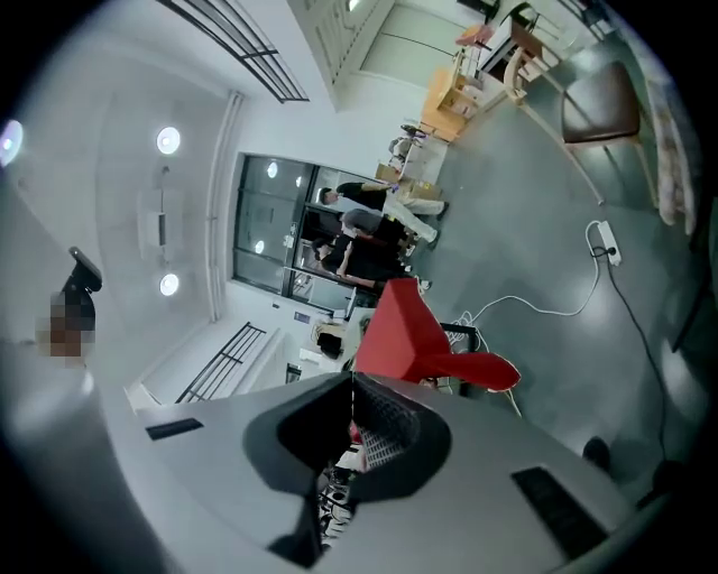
How much distance separates the camera from the surface at (297, 299)? Roughly is fine. 4.7 metres.
Need depth of the surface at (312, 172) from the camera. Roughly is fine. 3.3 metres.
Depth reading at the surface at (469, 348)? Roughly is fine. 1.0 metres.
What's the distance to the surface at (402, 215) from the camera position? Roughly is fine. 2.1 metres.
